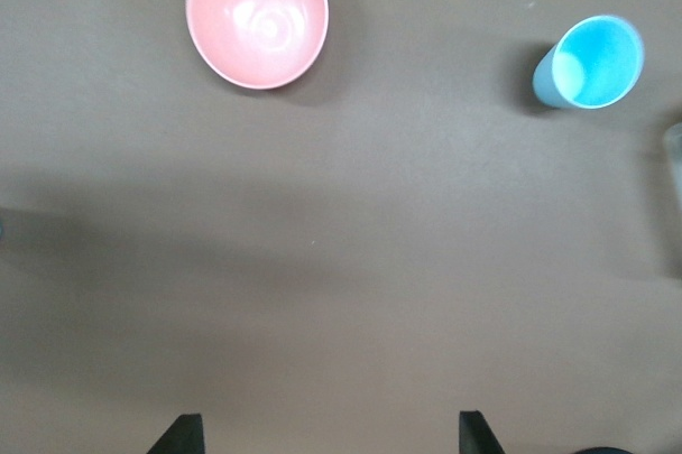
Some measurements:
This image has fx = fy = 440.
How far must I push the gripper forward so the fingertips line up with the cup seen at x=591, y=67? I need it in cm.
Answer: Around 29.7 cm to go.
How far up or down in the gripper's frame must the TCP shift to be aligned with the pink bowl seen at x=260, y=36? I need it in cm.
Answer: The gripper should go 25.8 cm up.
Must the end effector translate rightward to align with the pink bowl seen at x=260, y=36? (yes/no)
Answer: No
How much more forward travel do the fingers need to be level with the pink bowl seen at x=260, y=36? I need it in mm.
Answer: Around 320 mm to go.
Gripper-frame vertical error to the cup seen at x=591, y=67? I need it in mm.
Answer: Move 221 mm up.
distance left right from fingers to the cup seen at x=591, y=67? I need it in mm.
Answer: Looks like 246 mm to the right.
